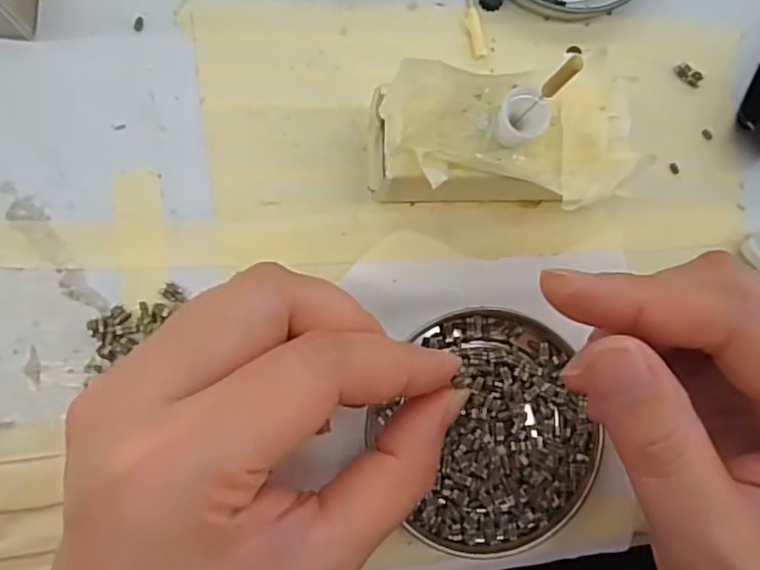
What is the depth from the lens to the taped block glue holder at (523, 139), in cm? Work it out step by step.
Opposite edges: (379, 133), (630, 126)
Actual size across the view ≈ 8.1 cm
Size in the image = √((630 − 379)² + (133 − 126)²) = 251 px
Focal length ≈ 630 px
Distance = focal length × actual size ÷ size in the image = 630 × 8.1 ÷ 251 = 20.3 cm
